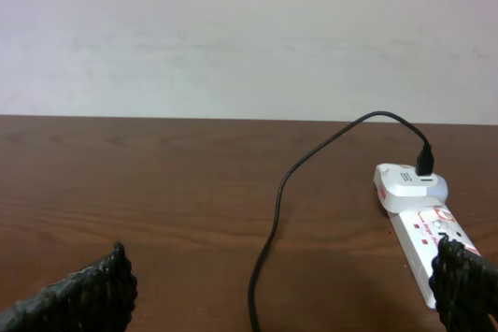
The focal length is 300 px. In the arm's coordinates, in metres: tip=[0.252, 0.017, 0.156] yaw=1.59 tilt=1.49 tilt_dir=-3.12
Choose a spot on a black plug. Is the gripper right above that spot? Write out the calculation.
Black plug: pixel (424, 167)
Where the gripper would land: below the image
Offset right in the image ≈ 0.160 m
Offset up in the image ≈ 0.227 m
Image right, in the arm's axes = (cos(yaw), sin(yaw)) = (cos(1.59), sin(1.59)) = (-0.019, 1.000)
Image up, in the arm's axes = (-sin(yaw), cos(yaw)) = (-1.000, -0.019)
Move = offset right * image right + offset up * image up = 0.160 * (-0.019, 1.000) + 0.227 * (-1.000, -0.019) = (-0.230, 0.156) m
Goal = tip + move = (0.252, 0.017) + (-0.230, 0.156) = (0.022, 0.173) m
Distance to move = sqrt((-0.230)^2 + 0.156^2) = 0.278 m
Lined up (within 0.02 m)? 0.278 >= 0.02, so no
